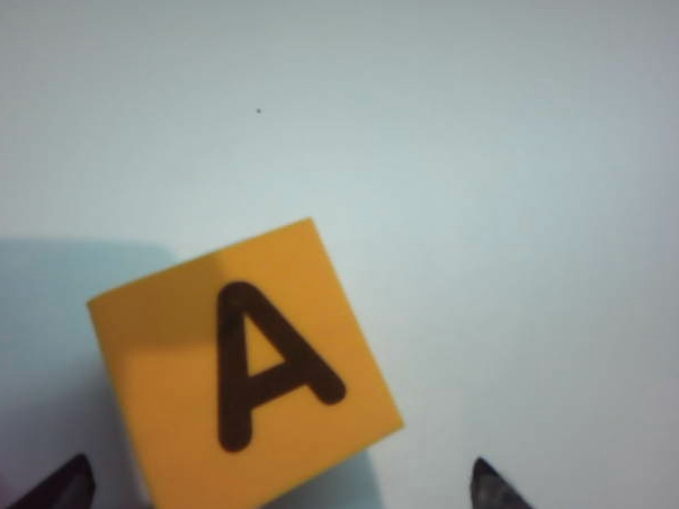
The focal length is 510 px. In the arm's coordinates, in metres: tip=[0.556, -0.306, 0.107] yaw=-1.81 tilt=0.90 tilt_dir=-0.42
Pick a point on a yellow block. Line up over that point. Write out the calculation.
Yellow block: pixel (246, 375)
Where the gripper would land: (278, 476)
Error right in the image ≈ -0.007 m
Error up in the image ≈ 0.018 m
Image right, in the arm's axes = (cos(yaw), sin(yaw)) = (cos(-1.81), sin(-1.81)) = (-0.237, -0.972)
Image up, in the arm's axes = (-sin(yaw), cos(yaw)) = (0.972, -0.237)
Move = error right · image right + error up · image up = -0.007 · (-0.237, -0.972) + 0.018 · (0.972, -0.237) = (0.019, 0.003) m
Target = tip + move = (0.556, -0.306) + (0.019, 0.003) = (0.575, -0.303) m
Length of the move = √(0.019² + 0.003²) = 0.019 m
Lined up already (within 0.02 m)? 0.019 < 0.02, so yes
